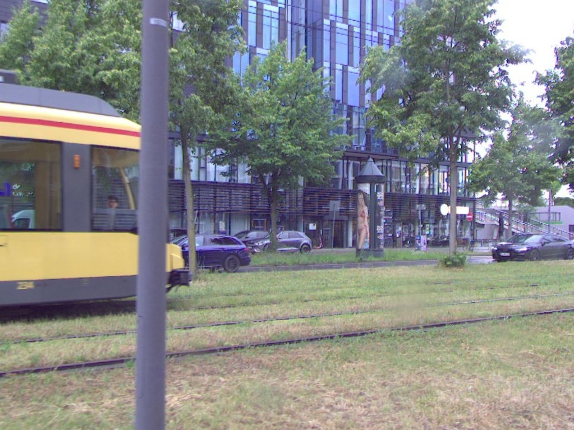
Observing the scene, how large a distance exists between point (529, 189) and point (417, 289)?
33.0m

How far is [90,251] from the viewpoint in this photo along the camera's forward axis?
802 centimetres

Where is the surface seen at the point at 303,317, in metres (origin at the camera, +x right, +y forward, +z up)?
(0.23, 8.07, -1.44)

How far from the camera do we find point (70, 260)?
7835 millimetres

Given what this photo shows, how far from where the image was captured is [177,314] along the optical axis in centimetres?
813

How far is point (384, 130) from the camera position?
17.9m

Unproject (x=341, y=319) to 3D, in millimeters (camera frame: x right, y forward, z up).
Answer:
(800, 8074, -1465)

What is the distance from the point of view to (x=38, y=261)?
300 inches

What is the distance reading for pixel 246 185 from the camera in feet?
146

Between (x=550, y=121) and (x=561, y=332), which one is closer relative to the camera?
(x=561, y=332)

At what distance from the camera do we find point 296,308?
9022mm

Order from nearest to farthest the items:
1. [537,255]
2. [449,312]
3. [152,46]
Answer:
[152,46]
[449,312]
[537,255]

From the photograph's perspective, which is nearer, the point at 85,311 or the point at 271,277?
the point at 85,311

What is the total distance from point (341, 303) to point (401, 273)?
684 cm

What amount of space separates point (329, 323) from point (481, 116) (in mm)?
13346

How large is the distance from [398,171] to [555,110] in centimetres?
3273

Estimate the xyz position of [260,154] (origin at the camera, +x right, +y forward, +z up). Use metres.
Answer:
(-1.32, 27.36, 2.88)

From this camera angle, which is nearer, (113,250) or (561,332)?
(561,332)

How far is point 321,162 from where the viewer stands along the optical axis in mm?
30475

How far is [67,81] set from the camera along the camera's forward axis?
838 cm

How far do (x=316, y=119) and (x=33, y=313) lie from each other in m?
22.1

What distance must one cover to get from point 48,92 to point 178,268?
3257mm

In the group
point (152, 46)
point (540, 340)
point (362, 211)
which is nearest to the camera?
point (152, 46)
